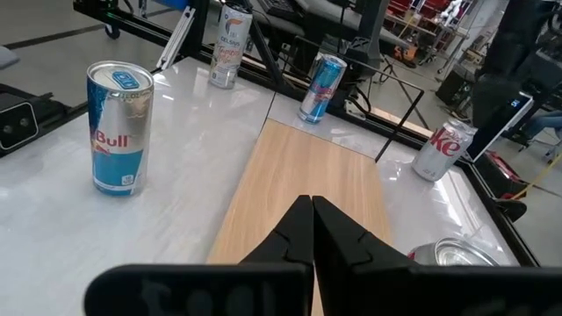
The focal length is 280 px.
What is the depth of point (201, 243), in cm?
30.6
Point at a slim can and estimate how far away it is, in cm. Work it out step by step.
Pixel: (448, 144)
Opposite edges: (420, 175), (465, 124)
Size in the image = √((465 − 420)² + (175 − 124)²) = 68 px
Real size ≈ 13.1 cm
Distance = focal length × real size ÷ size in the image = 280 × 13.1 ÷ 68 = 53.9 cm
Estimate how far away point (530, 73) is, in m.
0.449
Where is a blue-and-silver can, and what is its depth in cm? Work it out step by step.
Pixel: (332, 66)
Opposite edges: (308, 122), (335, 56)
Size in the image = √((335 − 308)² + (122 − 56)²) = 71 px
Real size ≈ 14.4 cm
Distance = focal length × real size ÷ size in the image = 280 × 14.4 ÷ 71 = 56.8 cm
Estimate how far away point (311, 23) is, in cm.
101.0
